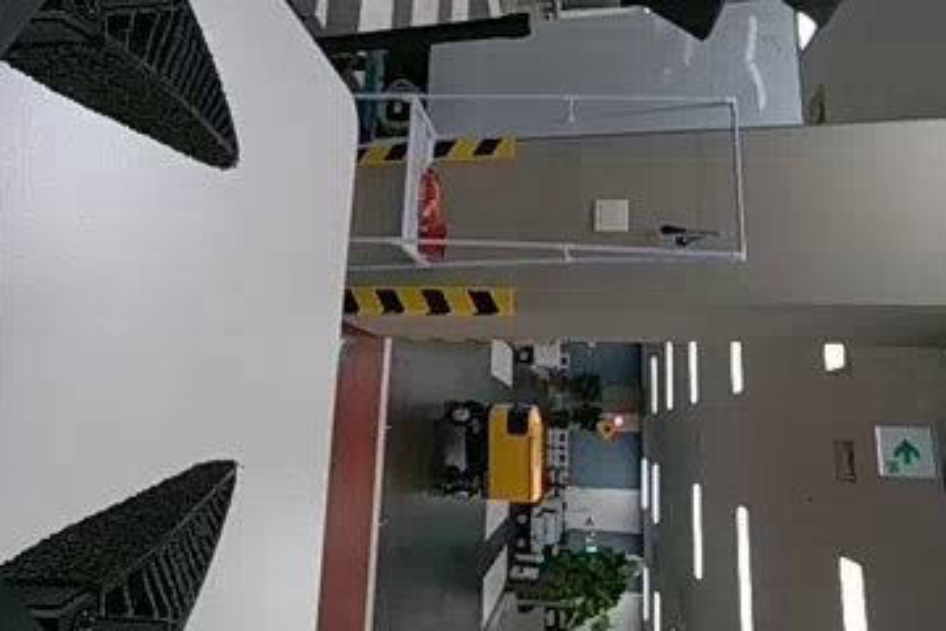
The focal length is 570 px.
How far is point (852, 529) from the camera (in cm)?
348.3
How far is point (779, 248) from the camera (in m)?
1.999
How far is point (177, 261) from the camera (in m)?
0.368
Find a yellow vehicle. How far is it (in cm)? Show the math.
Location: (495, 443)
Edges: (490, 497), (499, 406)
Size in the image = √((499 - 490)² + (497 - 406)²) = 91 px
True size ≈ 72.0 cm
Distance from the camera = focal length · true size / size in the image = 570 · 72.0 / 91 = 451.0 cm
